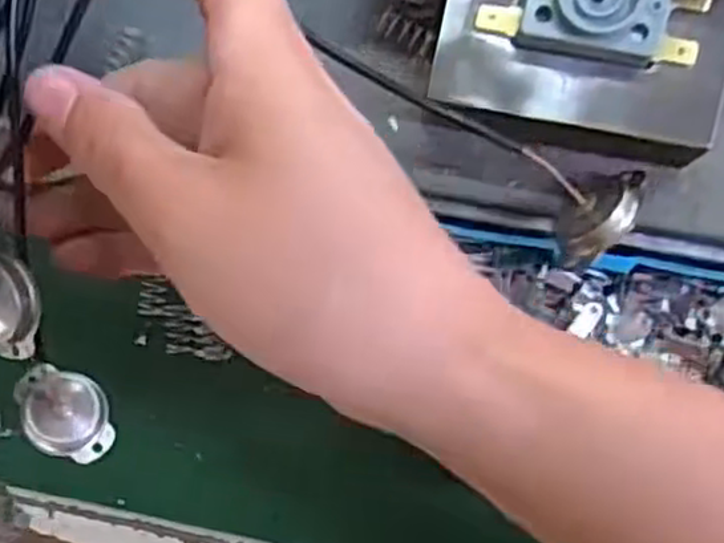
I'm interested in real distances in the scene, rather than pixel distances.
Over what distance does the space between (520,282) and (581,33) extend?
0.083 m

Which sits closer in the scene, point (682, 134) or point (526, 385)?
point (526, 385)

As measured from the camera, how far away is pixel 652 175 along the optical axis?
0.933 ft

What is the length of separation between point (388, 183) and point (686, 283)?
5.63 inches

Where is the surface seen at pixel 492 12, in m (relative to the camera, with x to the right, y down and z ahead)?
(0.036, -0.073, 0.266)

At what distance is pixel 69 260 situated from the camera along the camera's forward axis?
0.252 m

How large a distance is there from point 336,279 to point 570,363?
0.166 ft

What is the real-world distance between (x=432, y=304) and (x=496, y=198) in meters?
0.111

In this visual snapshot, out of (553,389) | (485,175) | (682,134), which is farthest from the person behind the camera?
(485,175)

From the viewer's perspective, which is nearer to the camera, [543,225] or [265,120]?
[265,120]

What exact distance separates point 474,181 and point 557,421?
122mm

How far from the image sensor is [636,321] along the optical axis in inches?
11.74

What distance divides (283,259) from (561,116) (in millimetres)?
117

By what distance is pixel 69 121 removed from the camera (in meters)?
0.210

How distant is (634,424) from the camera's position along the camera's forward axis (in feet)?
0.575

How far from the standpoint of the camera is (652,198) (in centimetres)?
28.3

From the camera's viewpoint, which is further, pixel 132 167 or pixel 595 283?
pixel 595 283

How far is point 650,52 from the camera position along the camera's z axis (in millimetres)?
256

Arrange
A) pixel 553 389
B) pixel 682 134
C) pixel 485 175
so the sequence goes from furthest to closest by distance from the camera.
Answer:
pixel 485 175 > pixel 682 134 > pixel 553 389

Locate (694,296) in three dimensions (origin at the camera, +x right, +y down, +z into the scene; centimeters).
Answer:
(10.6, 0.9, 29.4)

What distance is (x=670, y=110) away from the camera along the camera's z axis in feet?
0.854

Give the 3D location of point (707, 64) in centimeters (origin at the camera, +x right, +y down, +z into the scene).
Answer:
(9.4, -5.6, 25.9)

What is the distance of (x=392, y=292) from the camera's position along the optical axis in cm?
18.1
